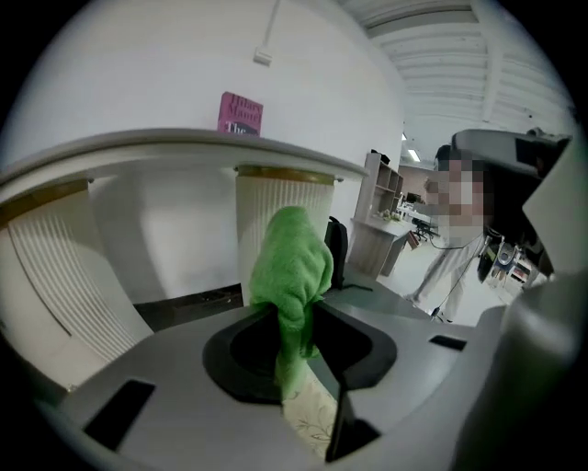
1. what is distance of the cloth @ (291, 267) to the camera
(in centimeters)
Roughly 9.0 cm from the viewpoint.
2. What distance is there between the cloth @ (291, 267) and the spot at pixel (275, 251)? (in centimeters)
Approximately 1.7 cm.
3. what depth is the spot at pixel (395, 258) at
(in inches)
I'd estimate 60.4 in.
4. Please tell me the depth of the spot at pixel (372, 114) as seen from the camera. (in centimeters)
It's 90.2 cm away.
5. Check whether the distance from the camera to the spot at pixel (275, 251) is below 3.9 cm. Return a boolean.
false
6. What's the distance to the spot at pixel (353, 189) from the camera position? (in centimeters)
111.6 cm from the camera.
